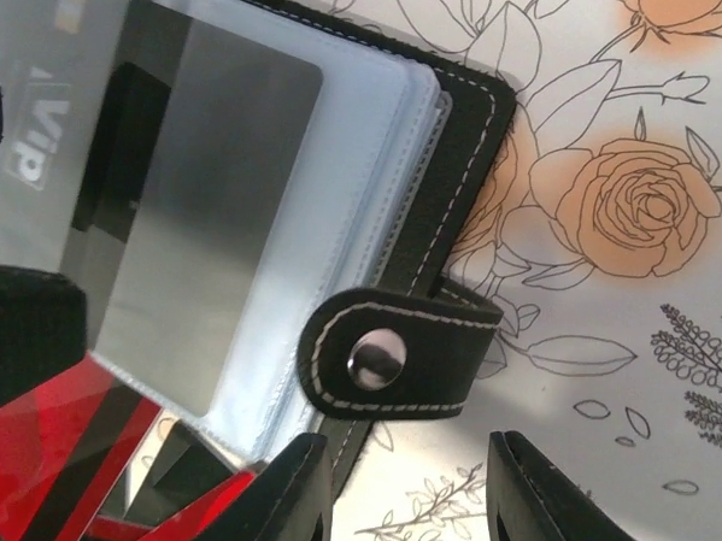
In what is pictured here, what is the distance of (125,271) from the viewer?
0.132 m

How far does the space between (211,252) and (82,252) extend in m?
0.042

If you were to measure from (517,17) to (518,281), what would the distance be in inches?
2.09

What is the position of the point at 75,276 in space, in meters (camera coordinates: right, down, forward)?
(-0.074, 0.002, 0.141)

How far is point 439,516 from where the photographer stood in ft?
0.377

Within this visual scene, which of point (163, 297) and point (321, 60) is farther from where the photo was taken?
point (163, 297)

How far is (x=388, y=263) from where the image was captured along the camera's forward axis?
0.109 m

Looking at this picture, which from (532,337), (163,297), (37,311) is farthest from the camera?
(163,297)

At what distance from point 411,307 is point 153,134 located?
81 millimetres

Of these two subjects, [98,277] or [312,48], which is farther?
[98,277]

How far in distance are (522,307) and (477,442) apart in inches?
1.23

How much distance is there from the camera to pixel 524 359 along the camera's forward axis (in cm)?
10.4

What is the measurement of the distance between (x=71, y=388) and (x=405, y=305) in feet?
0.413

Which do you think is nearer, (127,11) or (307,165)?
(307,165)

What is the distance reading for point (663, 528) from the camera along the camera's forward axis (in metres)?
0.095

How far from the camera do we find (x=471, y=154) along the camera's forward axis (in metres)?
0.103

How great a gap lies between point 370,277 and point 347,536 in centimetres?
6.5

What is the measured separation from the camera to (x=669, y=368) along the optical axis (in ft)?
0.304

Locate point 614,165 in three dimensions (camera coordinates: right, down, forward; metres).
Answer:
(0.048, -0.020, 0.095)

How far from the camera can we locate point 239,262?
0.118 m

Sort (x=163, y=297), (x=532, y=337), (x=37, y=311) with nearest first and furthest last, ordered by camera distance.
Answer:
(x=37, y=311), (x=532, y=337), (x=163, y=297)

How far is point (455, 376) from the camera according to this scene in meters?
0.091

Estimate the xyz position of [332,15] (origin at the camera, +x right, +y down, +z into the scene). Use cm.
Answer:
(-0.6, -5.8, 11.9)
